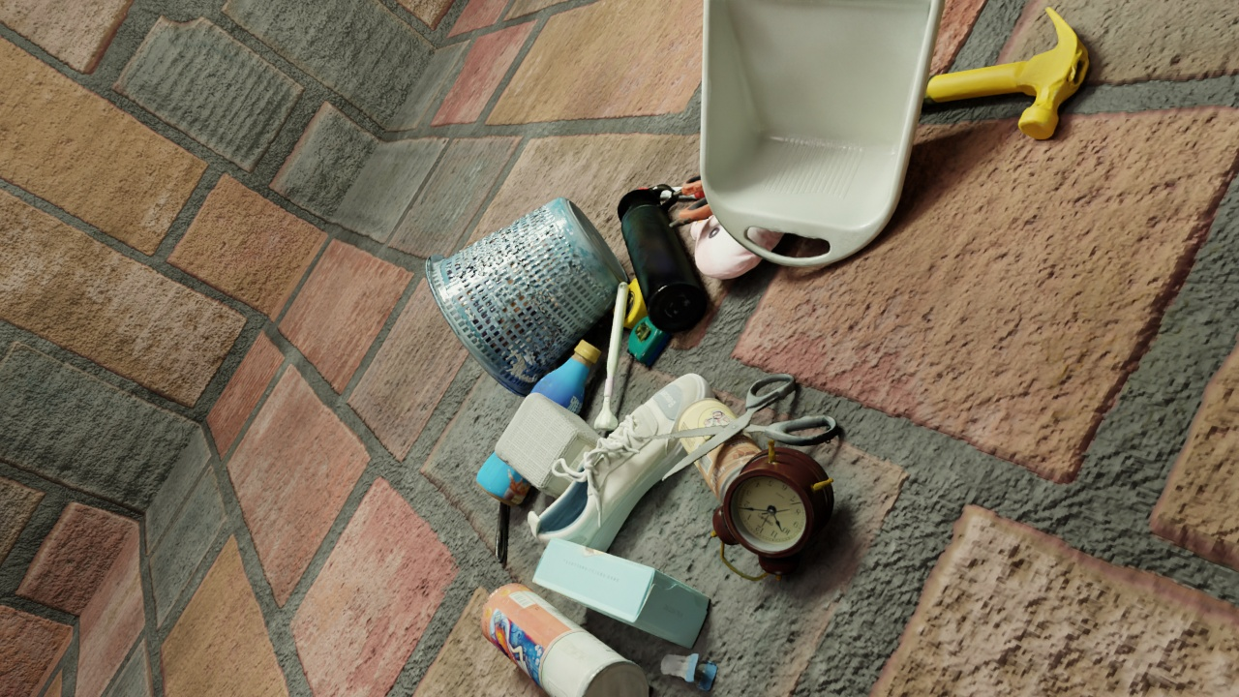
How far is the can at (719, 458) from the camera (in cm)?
82.5
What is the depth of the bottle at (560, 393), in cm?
109.3
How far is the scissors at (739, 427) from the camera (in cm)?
79.8
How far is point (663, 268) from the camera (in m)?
1.05
